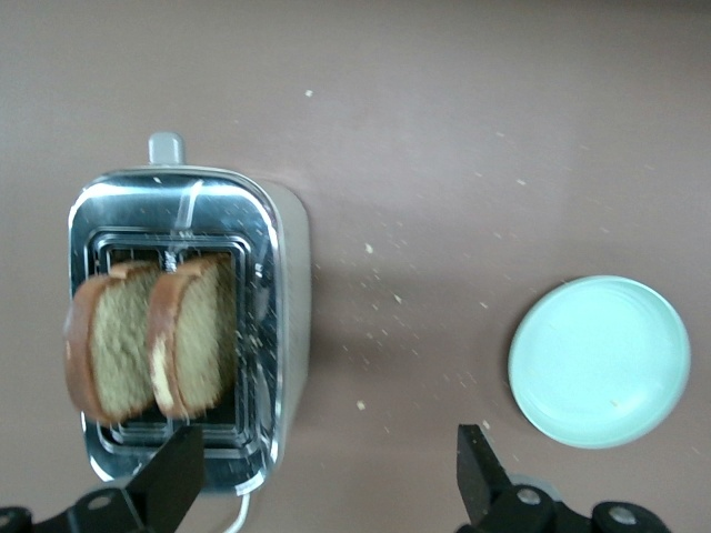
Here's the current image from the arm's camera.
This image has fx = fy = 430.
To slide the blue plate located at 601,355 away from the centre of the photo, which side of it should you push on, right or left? left
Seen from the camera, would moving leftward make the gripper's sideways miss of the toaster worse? no
